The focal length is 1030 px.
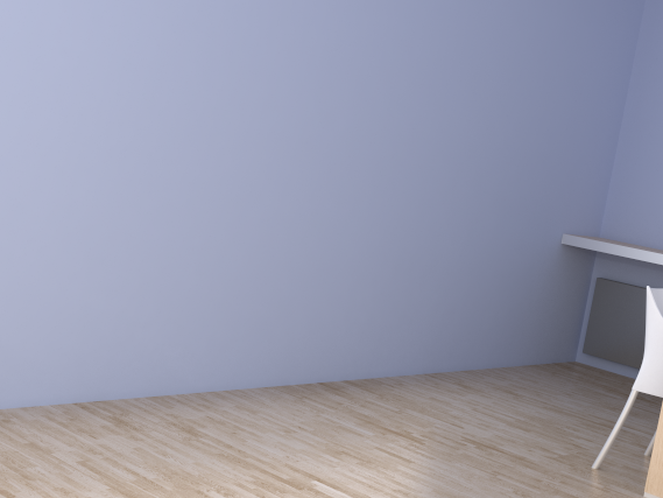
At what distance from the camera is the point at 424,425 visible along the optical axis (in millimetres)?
4502

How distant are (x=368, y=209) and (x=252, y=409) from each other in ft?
4.03

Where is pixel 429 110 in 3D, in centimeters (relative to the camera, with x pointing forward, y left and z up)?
(522, -49, 70)

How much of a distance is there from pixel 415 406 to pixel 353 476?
4.02ft

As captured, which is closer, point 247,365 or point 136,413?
point 136,413

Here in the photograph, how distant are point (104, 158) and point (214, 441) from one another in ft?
3.70

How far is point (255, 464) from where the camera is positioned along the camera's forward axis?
11.8 ft

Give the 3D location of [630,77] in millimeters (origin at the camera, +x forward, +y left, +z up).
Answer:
(6580, -1927, 1104)

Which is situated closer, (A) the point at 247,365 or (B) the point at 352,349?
(A) the point at 247,365

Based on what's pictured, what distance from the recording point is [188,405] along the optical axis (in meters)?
4.25

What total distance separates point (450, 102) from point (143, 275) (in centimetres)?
198

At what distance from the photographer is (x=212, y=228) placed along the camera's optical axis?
4367 millimetres

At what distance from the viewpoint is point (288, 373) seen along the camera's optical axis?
484 cm

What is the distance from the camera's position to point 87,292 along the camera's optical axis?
399cm

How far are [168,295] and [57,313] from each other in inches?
19.6

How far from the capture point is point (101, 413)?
3957 millimetres

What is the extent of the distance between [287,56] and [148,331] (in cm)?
130

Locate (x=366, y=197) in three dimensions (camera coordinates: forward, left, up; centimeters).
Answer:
(500, -17, 25)

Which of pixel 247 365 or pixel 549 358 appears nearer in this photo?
pixel 247 365

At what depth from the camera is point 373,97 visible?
16.1 ft

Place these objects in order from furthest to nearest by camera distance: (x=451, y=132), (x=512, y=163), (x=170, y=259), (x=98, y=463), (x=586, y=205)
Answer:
(x=586, y=205) > (x=512, y=163) > (x=451, y=132) > (x=170, y=259) > (x=98, y=463)

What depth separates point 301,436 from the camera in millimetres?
4037

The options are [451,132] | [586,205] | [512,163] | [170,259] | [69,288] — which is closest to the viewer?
[69,288]
